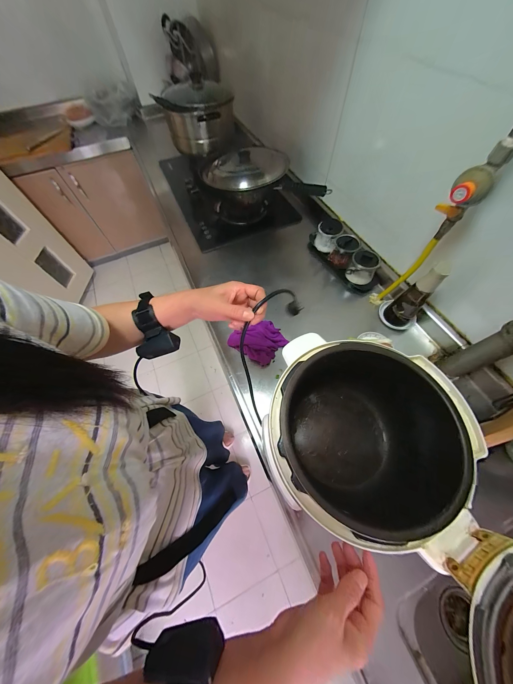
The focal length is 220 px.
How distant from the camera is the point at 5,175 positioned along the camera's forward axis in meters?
1.42

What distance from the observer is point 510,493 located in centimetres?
47.8

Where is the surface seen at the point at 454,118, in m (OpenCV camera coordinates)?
(0.528, -0.595, 0.583)

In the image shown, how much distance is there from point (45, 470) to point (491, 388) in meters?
0.85

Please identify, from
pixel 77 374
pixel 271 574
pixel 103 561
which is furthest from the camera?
pixel 271 574

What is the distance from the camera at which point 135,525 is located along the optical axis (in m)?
0.19

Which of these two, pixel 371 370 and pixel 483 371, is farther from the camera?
pixel 483 371

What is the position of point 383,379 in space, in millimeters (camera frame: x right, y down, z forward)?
(266, 78, 459)

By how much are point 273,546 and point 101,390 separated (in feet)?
4.42

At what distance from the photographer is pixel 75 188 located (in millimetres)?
1631

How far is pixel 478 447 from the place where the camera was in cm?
30.2

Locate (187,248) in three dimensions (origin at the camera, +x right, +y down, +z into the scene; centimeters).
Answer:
(-27.7, -37.2, 87.3)

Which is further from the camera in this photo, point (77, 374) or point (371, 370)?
point (371, 370)

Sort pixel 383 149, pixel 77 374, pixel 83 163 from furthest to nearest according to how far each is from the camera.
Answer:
pixel 83 163 → pixel 383 149 → pixel 77 374

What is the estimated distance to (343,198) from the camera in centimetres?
115.1

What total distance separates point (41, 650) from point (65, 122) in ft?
9.04

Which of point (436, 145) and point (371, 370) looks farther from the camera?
point (436, 145)

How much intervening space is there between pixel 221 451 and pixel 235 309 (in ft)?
2.40

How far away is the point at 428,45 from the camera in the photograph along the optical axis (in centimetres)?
42.3

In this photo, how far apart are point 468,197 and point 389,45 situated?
18.14 inches

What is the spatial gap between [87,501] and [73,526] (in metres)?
0.02

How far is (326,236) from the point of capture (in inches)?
30.08

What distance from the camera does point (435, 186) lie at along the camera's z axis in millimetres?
817
